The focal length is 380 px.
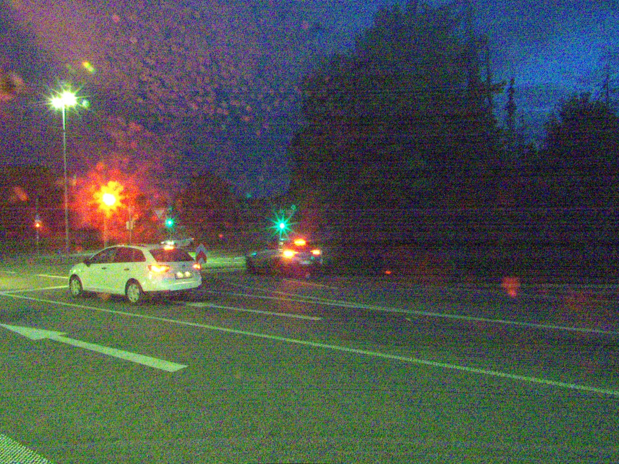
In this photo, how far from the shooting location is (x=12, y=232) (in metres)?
48.2

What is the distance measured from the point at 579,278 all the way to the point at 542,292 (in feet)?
11.7

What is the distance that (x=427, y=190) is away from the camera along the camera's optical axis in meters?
19.1

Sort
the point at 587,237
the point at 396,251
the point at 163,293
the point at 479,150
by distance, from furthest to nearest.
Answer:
the point at 396,251 → the point at 479,150 → the point at 587,237 → the point at 163,293

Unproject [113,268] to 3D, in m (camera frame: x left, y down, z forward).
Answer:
(4.88, 0.87, 9.26)

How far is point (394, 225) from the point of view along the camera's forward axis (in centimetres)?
1993

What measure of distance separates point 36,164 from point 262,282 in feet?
172

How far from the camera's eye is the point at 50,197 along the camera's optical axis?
4982 cm

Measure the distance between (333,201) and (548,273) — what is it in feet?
50.0

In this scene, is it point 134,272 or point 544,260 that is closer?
point 134,272

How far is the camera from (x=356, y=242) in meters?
23.4

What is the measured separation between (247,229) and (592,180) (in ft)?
200

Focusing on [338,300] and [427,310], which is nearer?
[427,310]

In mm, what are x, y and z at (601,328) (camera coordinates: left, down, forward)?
(-5364, 1707, 7167)

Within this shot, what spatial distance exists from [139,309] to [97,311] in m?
0.85

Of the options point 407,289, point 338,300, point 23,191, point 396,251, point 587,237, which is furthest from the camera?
point 23,191

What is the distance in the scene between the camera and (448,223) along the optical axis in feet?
59.1

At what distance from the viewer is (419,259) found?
18.9m

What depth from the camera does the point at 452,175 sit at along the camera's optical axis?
2039cm

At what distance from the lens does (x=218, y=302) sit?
9240 mm

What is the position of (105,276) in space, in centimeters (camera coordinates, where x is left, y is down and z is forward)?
(516, 109, 939)

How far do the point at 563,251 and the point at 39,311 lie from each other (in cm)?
1888

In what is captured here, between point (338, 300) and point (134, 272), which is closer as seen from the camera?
point (134, 272)
